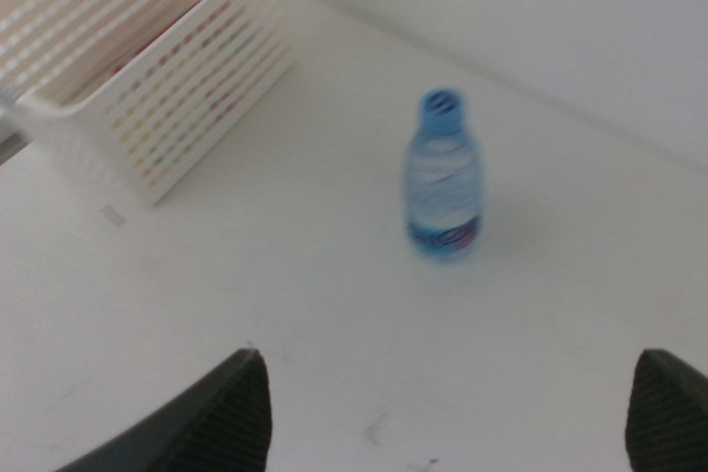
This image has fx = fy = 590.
estimated width of the bottle located at column 445, row 178: 6 cm
the bottle located at column 445, row 178 distance to camera: 43 cm
